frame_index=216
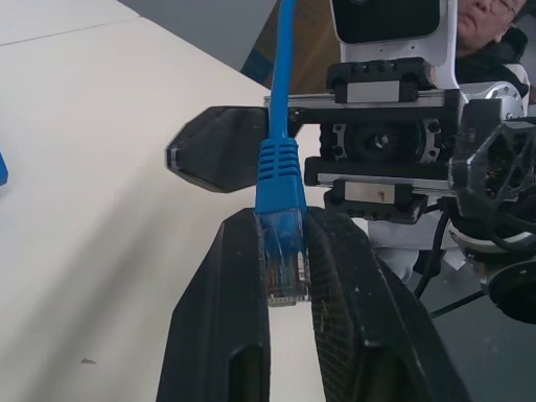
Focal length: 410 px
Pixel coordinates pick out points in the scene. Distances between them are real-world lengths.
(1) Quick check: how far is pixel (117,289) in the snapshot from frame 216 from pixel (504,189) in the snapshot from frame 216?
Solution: ~19 cm
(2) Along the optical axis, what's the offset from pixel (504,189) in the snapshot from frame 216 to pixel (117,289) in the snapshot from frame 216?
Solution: Pixel (117,289) in the snapshot from frame 216 is 8 cm farther back.
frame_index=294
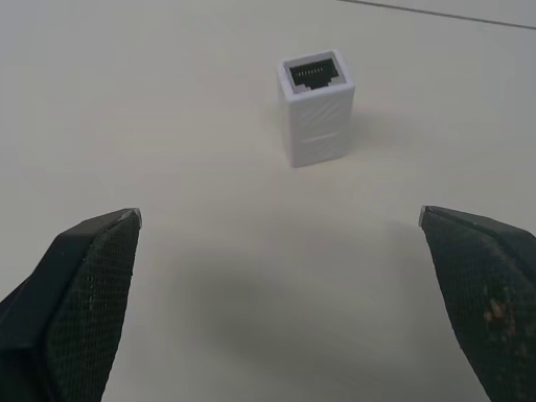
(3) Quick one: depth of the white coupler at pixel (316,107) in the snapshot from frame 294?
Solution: That's 12 cm.
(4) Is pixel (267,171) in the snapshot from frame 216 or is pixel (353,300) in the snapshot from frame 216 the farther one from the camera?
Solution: Pixel (267,171) in the snapshot from frame 216 sits farther back.
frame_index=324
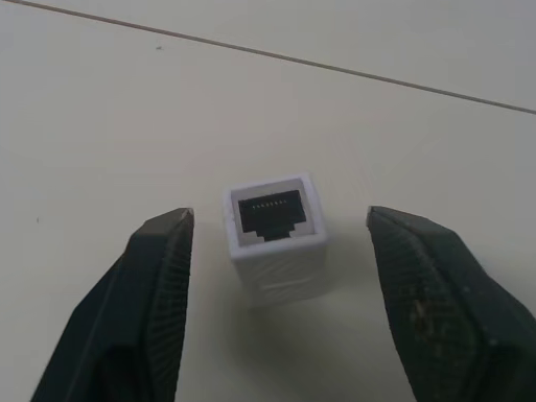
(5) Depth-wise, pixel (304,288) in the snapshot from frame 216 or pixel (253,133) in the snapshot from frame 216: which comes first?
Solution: Going with pixel (304,288) in the snapshot from frame 216.
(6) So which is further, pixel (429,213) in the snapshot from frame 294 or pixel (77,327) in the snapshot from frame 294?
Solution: Pixel (429,213) in the snapshot from frame 294 is farther.
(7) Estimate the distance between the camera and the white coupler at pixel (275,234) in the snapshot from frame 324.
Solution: 10 cm or so.
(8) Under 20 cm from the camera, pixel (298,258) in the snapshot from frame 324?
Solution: Yes
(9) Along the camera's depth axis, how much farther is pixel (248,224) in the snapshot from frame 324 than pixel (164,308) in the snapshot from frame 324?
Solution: I'd say 3 cm.
